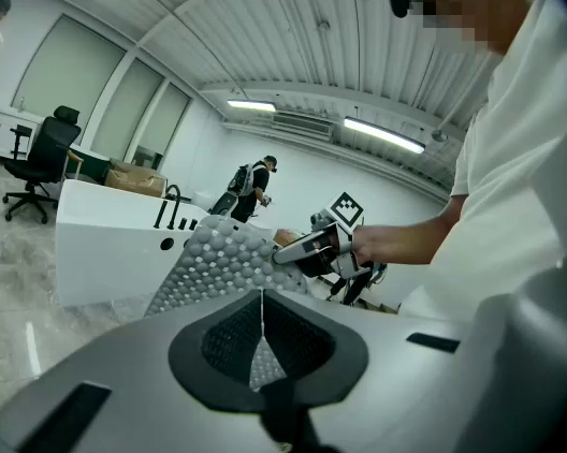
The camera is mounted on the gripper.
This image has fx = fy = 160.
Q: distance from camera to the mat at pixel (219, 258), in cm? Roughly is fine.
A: 28 centimetres
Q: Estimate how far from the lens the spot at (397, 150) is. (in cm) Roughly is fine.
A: 260 centimetres
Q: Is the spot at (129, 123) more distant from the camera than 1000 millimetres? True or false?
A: true
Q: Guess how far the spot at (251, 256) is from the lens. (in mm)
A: 296 millimetres
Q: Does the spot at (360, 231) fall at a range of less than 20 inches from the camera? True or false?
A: true
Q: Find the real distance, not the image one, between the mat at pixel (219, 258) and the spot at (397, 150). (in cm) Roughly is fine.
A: 358 centimetres
